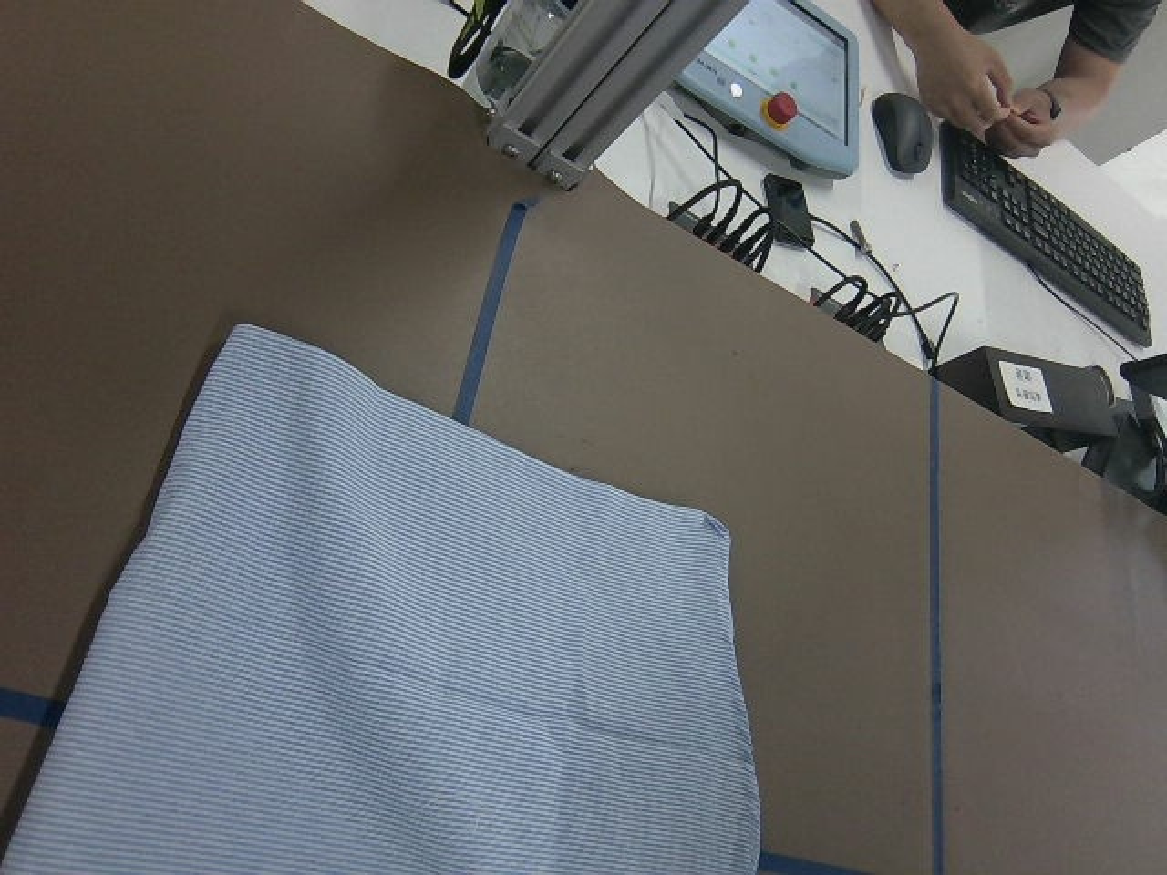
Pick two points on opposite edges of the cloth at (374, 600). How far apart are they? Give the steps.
Physical size: about 33.7 cm
Edge pixels: (110, 600), (728, 600)
Size in pixels = 728 - 110 = 618 px
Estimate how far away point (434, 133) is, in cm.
52.1
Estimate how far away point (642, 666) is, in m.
0.480
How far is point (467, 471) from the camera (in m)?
0.460
